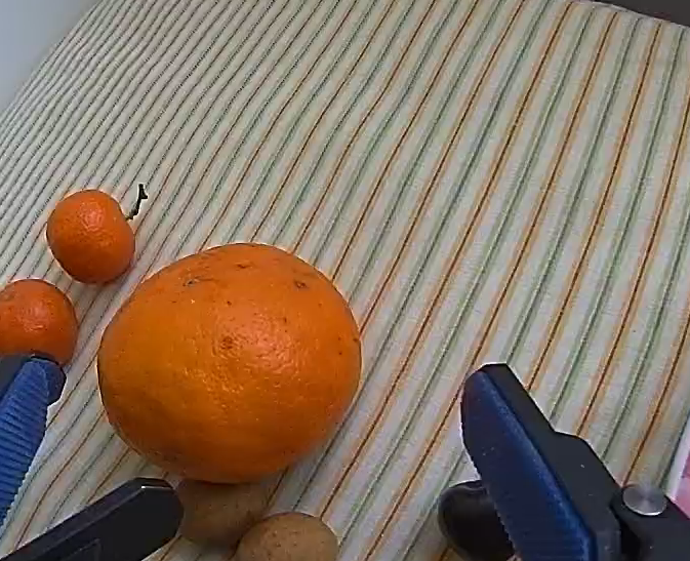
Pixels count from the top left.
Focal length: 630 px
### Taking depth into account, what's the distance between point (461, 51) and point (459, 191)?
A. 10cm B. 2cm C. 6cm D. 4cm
C.

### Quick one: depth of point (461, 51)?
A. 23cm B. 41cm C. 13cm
A.

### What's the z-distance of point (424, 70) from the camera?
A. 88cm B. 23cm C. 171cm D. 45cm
B.

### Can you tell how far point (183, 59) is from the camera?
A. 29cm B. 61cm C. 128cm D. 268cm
A.

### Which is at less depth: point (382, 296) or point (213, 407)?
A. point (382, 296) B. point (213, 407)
B.

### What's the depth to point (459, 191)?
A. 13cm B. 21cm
B.

